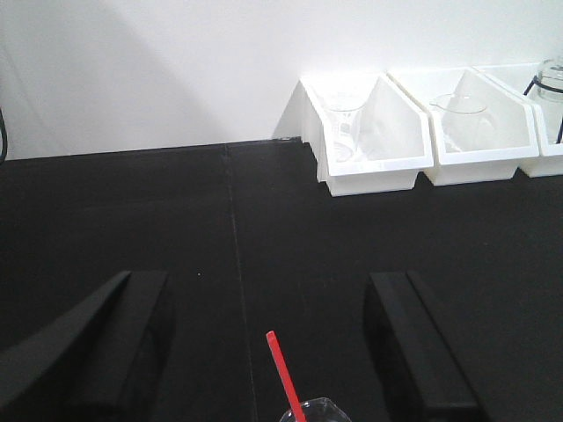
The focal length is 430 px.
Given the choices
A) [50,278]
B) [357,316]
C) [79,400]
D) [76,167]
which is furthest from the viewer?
[76,167]

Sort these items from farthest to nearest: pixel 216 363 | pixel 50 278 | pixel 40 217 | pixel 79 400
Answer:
pixel 40 217 > pixel 50 278 > pixel 216 363 > pixel 79 400

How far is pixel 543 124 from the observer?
2.110 feet

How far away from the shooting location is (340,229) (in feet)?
1.956

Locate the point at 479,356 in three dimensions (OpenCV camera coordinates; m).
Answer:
(0.039, 0.031, 0.082)

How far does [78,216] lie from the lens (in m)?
0.636

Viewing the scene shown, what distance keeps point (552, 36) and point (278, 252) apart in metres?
0.658

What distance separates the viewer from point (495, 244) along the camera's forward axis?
0.565 metres

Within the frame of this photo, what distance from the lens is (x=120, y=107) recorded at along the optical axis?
0.752 m

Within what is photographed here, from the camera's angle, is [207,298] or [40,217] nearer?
[207,298]

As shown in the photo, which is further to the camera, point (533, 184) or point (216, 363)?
point (533, 184)

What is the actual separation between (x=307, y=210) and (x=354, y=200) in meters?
0.075

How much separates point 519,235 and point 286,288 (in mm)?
323

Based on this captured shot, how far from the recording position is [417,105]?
67.4 cm

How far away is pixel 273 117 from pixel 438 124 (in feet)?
0.970

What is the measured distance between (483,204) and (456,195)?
37 millimetres

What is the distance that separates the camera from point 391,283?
4.13 inches

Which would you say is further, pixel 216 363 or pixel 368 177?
pixel 368 177

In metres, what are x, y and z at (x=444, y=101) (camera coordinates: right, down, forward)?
(0.321, -0.167, 0.809)

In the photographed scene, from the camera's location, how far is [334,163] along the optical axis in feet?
2.005

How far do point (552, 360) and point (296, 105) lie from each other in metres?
0.541

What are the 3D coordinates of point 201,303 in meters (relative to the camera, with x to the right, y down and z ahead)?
(-0.080, 0.128, 0.495)

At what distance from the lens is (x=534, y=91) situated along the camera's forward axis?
0.697m
